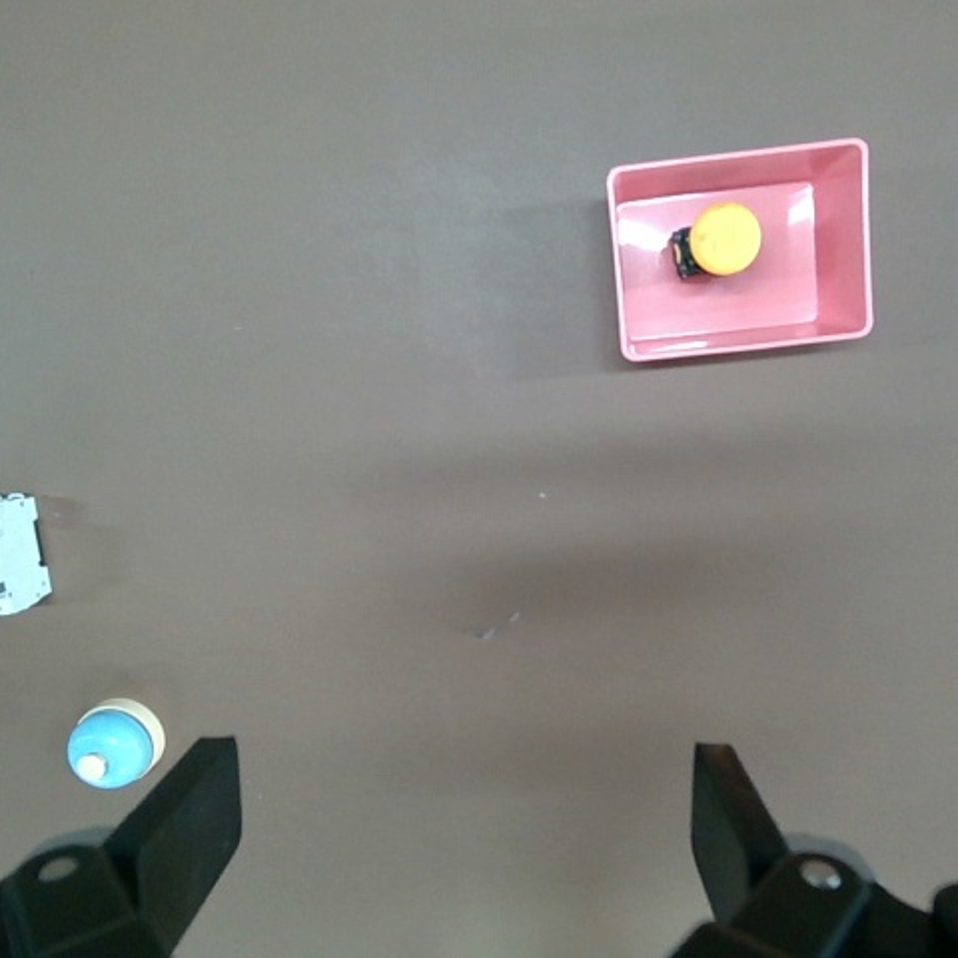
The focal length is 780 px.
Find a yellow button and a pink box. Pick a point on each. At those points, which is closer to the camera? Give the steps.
Yellow button: at (725, 238), depth ~ 42.2 cm
Pink box: at (805, 294), depth ~ 50.5 cm
Depths: 42.2 < 50.5
Closer to the camera: yellow button
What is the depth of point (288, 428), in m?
0.536
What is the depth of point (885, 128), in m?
0.484
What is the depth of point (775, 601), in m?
0.546
